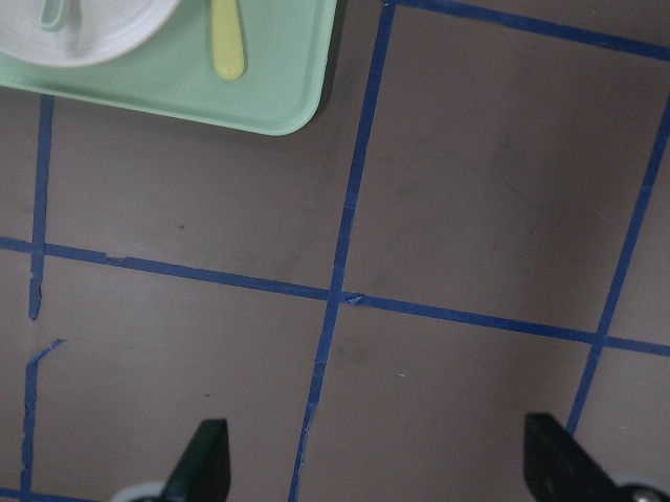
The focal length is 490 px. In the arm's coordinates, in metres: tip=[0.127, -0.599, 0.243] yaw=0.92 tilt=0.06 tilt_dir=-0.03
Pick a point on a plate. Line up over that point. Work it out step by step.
Plate: at (103, 30)
Where the gripper would land: (343, 276)
Error right in the picture ≈ -0.170 m
Error up in the picture ≈ 0.191 m
Picture right, in the arm's axes = (cos(yaw), sin(yaw)) = (cos(0.92), sin(0.92)) = (0.606, 0.796)
Picture up, in the arm's axes = (-sin(yaw), cos(yaw)) = (-0.796, 0.606)
Move = error right * picture right + error up * picture up = -0.170 * (0.606, 0.796) + 0.191 * (-0.796, 0.606) = (-0.255, -0.020) m
Goal = tip + move = (0.127, -0.599) + (-0.255, -0.020) = (-0.128, -0.619) m
Distance to move = sqrt((-0.255)^2 + (-0.020)^2) = 0.256 m
Already lined up (within 0.02 m)? 0.256 >= 0.02, so no
